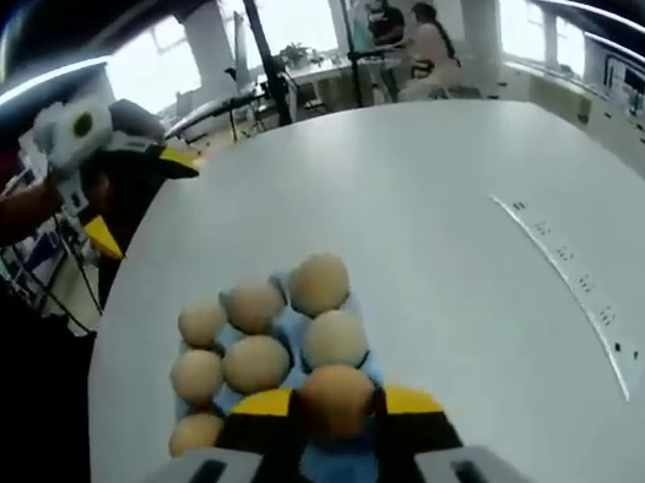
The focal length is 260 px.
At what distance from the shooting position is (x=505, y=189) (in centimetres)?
27.3

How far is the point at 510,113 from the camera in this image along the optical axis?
49.4 centimetres

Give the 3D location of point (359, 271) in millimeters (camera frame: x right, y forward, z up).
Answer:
(34, 232, -27)

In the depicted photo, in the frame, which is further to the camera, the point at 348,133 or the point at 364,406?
the point at 348,133

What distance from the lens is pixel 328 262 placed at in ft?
0.567

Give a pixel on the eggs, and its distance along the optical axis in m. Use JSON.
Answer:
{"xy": [256, 361], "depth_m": 0.135}

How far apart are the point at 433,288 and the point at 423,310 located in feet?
0.077

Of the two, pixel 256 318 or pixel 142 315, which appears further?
pixel 142 315

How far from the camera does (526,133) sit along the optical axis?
39.6cm

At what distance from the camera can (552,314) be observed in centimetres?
14.8

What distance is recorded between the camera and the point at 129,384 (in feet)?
0.619

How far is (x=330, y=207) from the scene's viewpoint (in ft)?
1.023

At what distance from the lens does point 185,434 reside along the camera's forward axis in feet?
0.334

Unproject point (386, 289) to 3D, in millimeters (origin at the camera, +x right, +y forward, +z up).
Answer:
(54, 211, -41)

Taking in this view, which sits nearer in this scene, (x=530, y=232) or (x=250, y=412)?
(x=250, y=412)

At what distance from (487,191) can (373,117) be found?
1.182ft

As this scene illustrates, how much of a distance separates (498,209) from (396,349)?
8.25 inches

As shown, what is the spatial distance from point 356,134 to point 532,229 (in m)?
0.364
